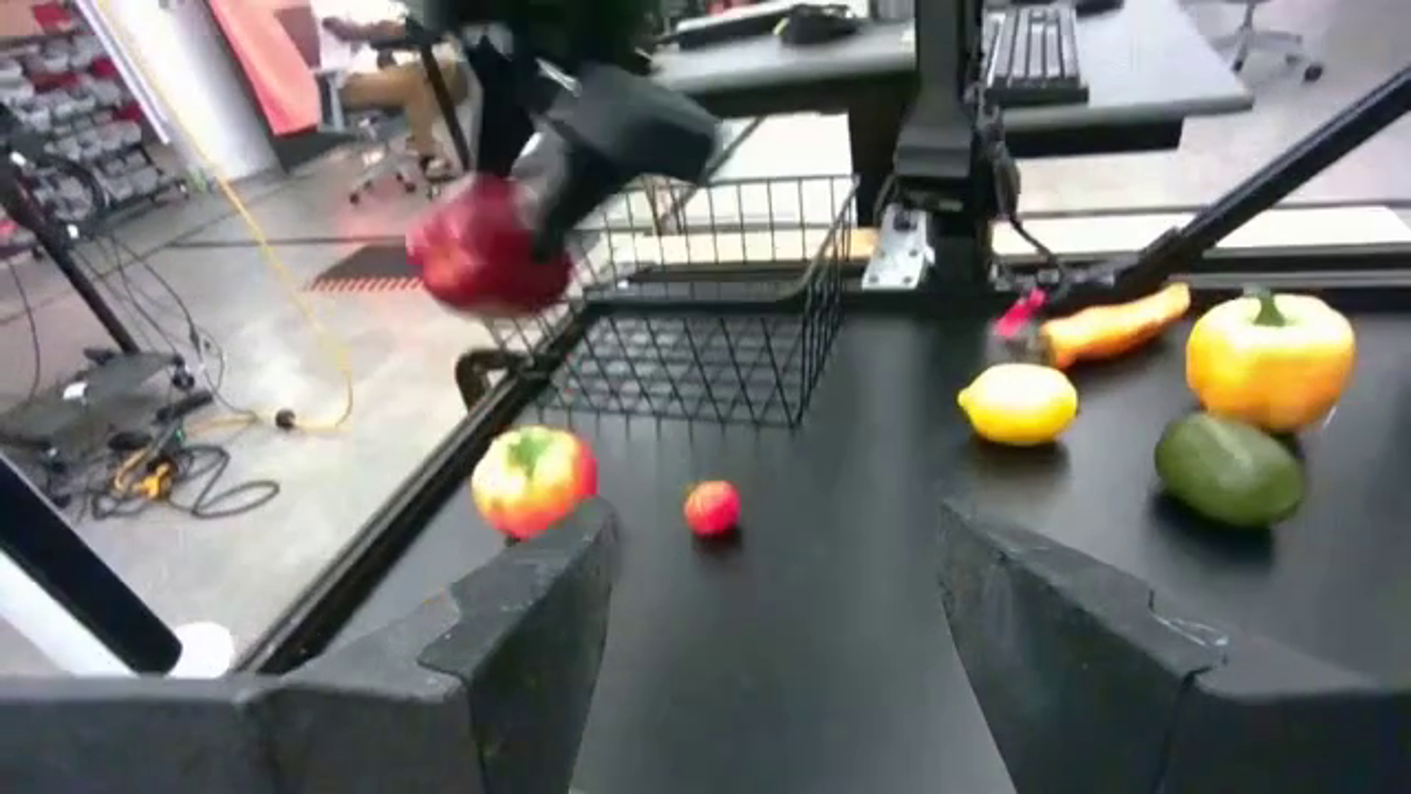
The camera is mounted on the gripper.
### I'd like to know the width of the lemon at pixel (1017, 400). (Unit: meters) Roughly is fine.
0.07 meters, roughly.

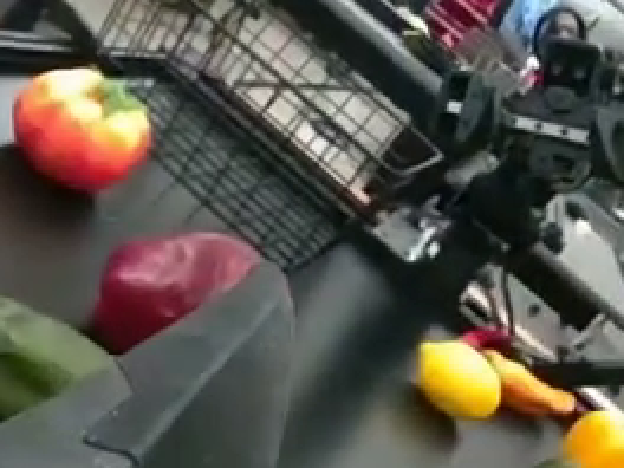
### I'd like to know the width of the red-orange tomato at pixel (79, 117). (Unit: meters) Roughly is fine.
0.08 meters, roughly.

